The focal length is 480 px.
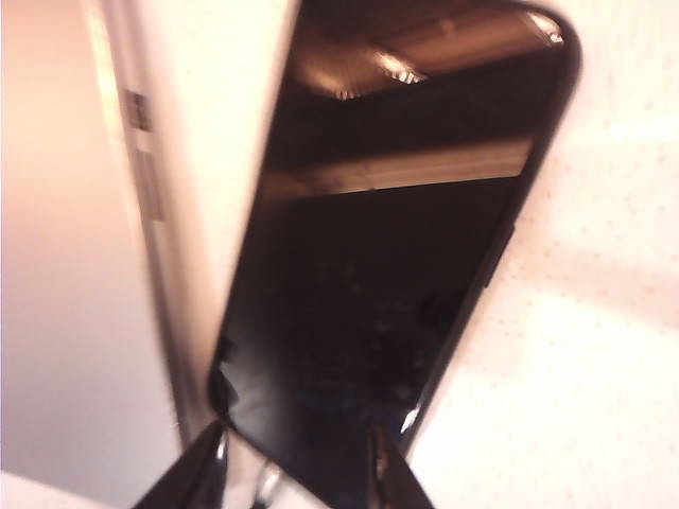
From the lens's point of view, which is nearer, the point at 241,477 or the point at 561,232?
the point at 561,232

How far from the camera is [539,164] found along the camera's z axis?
11.8cm

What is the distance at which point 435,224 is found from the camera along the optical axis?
13.2 cm

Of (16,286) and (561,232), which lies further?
(16,286)

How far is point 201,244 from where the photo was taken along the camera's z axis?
0.19 m

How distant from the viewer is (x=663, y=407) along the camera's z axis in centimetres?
12.3

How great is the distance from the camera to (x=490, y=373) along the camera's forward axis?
14.4cm

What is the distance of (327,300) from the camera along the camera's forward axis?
15.5 centimetres

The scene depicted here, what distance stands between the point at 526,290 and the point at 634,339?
0.03 m

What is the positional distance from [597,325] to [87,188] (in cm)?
18.2

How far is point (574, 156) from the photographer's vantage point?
0.12 metres

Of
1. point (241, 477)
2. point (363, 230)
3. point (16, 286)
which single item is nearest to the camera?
point (363, 230)

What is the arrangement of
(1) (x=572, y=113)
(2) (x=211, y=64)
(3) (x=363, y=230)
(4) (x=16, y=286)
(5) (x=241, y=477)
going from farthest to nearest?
1. (4) (x=16, y=286)
2. (5) (x=241, y=477)
3. (2) (x=211, y=64)
4. (3) (x=363, y=230)
5. (1) (x=572, y=113)

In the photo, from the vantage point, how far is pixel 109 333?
19.6 cm

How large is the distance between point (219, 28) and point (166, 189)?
62mm

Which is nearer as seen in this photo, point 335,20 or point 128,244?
point 335,20

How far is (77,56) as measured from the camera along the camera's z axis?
17.6 centimetres

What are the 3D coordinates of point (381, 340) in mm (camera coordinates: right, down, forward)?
(11, 27, 148)

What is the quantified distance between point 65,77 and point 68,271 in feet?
0.26

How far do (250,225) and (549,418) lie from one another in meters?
0.11

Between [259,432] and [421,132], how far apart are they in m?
0.12

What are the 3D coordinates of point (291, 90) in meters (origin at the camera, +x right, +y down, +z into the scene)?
(-0.016, -0.049, 0.146)

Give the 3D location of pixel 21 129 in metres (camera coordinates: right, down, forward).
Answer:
(-0.136, -0.052, 0.203)
